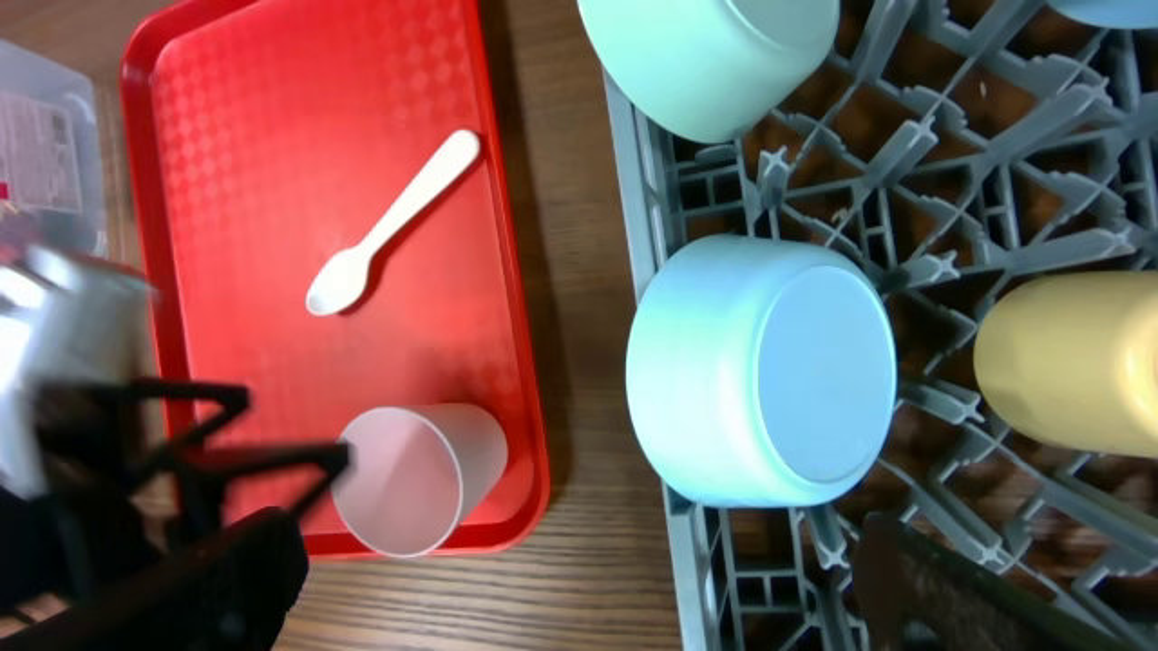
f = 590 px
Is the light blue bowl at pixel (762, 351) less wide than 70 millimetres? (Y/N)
N.

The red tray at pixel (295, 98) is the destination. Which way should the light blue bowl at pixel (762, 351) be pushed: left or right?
left

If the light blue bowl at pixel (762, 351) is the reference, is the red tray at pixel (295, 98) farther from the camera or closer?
farther

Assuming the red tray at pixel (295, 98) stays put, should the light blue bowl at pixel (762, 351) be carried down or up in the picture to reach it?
up

